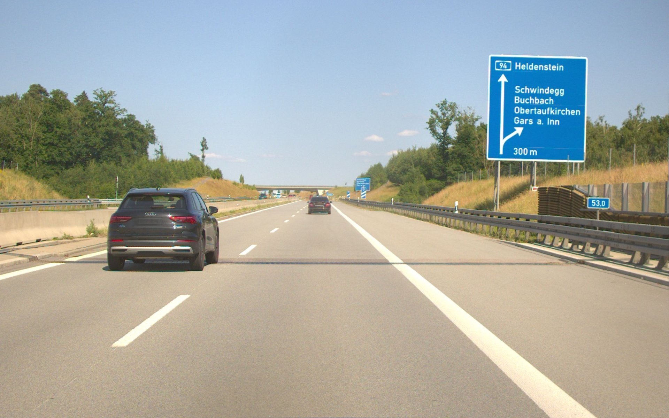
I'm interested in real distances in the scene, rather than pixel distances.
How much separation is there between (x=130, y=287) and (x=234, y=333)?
6.25 meters

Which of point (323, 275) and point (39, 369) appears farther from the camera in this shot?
point (323, 275)

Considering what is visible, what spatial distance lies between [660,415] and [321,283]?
39.6 ft

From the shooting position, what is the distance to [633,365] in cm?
1063

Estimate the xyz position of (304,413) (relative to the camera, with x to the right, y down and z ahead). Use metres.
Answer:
(-0.19, 1.43, 8.23)

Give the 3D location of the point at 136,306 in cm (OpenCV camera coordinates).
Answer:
(-260, 134, 1583)

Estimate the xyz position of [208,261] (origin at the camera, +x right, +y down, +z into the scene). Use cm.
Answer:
(-242, 109, 2338)

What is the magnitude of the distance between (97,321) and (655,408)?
24.2ft

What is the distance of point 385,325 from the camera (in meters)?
13.9

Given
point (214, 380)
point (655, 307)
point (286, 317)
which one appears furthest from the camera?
point (655, 307)

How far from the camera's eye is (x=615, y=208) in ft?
97.6

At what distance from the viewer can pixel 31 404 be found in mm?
8494

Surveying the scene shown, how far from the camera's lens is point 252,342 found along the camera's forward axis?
39.7ft

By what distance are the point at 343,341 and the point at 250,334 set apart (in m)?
1.17

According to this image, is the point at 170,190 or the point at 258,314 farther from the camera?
the point at 170,190

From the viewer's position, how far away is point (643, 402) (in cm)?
877

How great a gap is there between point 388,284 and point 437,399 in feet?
36.5

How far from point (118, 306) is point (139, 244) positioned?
175 inches

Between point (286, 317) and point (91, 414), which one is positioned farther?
point (286, 317)

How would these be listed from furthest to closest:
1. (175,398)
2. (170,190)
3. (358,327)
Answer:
(170,190), (358,327), (175,398)

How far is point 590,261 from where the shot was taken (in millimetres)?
26460

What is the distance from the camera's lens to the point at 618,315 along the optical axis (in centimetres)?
1509

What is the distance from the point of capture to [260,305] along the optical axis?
16016 mm
